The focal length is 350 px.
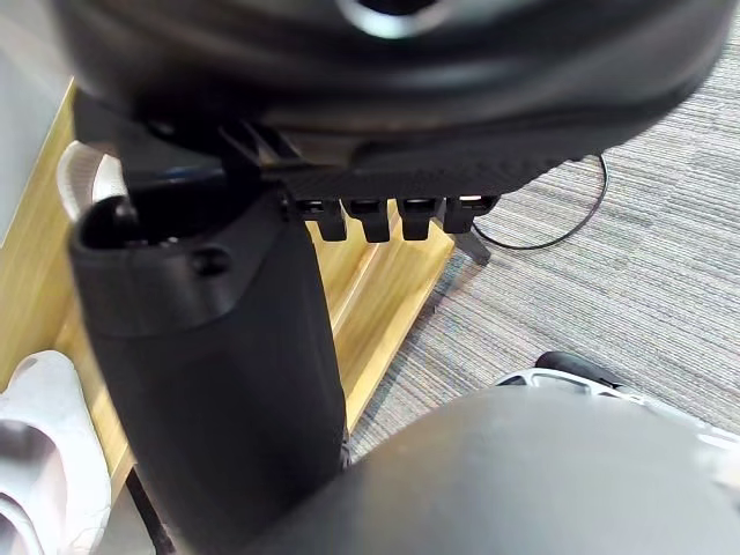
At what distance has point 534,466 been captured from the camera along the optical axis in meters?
0.084

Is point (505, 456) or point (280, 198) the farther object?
point (505, 456)

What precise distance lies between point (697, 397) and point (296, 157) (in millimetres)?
596

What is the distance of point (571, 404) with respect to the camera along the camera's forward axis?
118 millimetres

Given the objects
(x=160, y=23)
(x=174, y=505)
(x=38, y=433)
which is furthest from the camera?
(x=38, y=433)

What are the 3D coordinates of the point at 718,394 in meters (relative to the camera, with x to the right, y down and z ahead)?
(0.430, 0.142, 0.432)

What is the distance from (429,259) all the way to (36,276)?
47.9 cm

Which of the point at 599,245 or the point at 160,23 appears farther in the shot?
the point at 599,245

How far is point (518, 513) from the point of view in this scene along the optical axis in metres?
0.073

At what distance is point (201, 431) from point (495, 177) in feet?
0.235

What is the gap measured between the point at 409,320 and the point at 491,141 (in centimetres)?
52.1

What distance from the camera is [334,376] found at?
3.60 inches

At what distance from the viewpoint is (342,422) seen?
0.096 meters

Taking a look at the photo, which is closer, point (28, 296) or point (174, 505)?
point (174, 505)

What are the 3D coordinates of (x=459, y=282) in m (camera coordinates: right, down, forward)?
(0.150, 0.001, 0.635)

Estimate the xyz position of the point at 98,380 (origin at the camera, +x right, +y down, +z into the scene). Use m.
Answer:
(-0.267, 0.095, 0.334)

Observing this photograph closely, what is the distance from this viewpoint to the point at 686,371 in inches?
17.87

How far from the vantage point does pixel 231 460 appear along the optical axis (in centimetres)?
6.5

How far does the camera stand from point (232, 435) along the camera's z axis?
0.211 ft

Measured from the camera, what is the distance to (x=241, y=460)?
0.217 ft

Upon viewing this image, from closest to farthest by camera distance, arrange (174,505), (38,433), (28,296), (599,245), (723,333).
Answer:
(174,505), (38,433), (28,296), (723,333), (599,245)

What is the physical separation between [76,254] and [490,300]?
1.966ft

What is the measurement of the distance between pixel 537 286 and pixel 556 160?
557 millimetres
